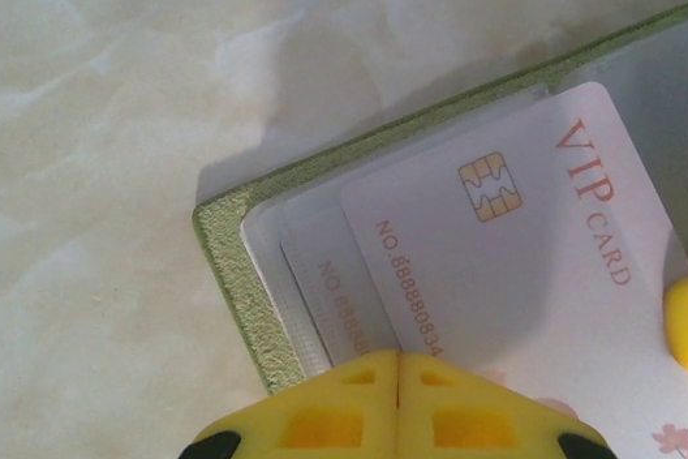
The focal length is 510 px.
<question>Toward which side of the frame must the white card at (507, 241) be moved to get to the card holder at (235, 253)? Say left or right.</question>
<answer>left</answer>
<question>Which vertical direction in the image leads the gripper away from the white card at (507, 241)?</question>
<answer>down</answer>
